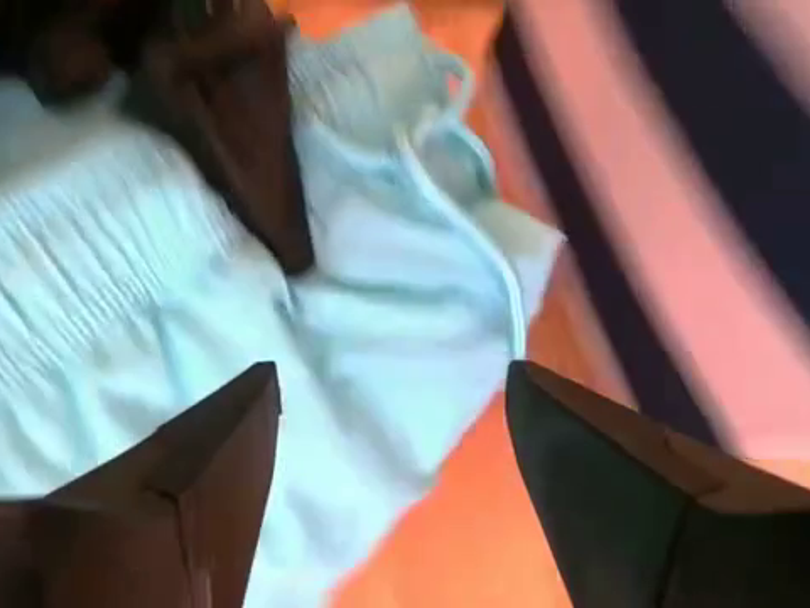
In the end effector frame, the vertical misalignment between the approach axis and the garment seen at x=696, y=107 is 5.3 cm up.
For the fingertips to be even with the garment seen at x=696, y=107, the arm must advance 15.7 cm.
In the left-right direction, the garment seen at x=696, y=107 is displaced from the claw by 14.6 cm to the right.
